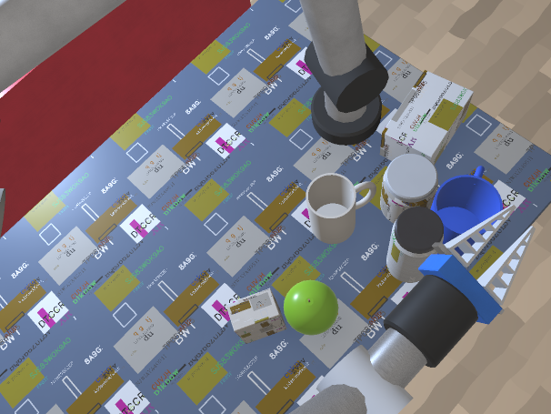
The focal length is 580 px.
How far is the jar at <413, 242> located from the box at <425, 118>? Answer in centimetres.
Answer: 23.1
Estimate the real-world distance between pixel <163, 35> and the mug at <335, 202>. Answer in centimetres.
Answer: 50.7
At what distance from the camera does the jar at <413, 242> appear? Answer in centimetres.
Answer: 71.7
